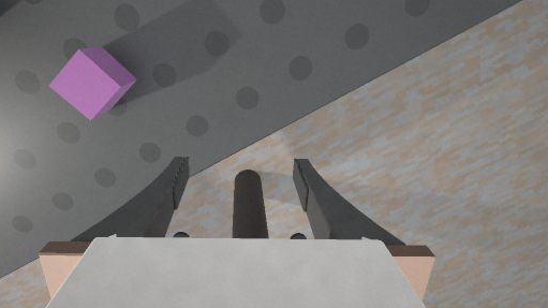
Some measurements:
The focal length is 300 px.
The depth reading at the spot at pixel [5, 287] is 107cm.
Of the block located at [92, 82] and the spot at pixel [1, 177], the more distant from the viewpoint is the spot at pixel [1, 177].
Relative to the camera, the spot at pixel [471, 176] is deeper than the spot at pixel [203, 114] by 79cm.
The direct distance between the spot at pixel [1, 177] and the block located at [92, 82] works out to 18cm.
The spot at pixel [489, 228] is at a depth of 118cm.
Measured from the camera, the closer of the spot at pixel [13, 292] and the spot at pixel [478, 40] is the spot at pixel [478, 40].
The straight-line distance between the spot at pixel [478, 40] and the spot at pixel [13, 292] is 182cm.
